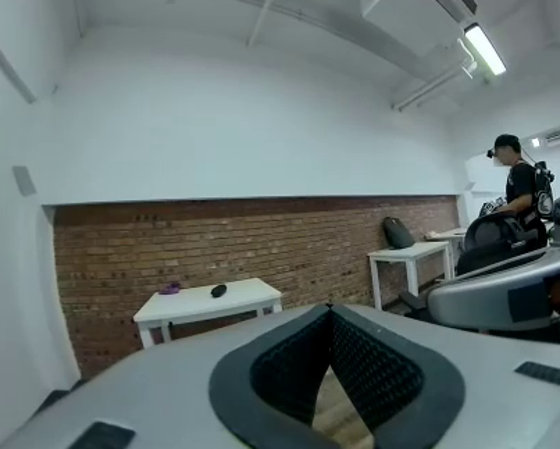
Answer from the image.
Input: Based on this photo, what's the distance between the spot at (306, 298) and the table at (249, 302)?
A: 2 ft
B: 3 ft
Output: B: 3 ft
Input: Could you estimate how far the table at (249, 302) is from the camera?
A: 4 ft
B: 2 ft
Output: A: 4 ft
Input: distance from camera to the spot at (320, 195)?
A: 9 ft
B: 21 ft
C: 14 ft
D: 6 ft
Output: D: 6 ft
Input: Which is farther from the spot the photo was taken from, the case at (217, 291) or the brick wall at (299, 232)?
A: the brick wall
B: the case
Output: A: the brick wall
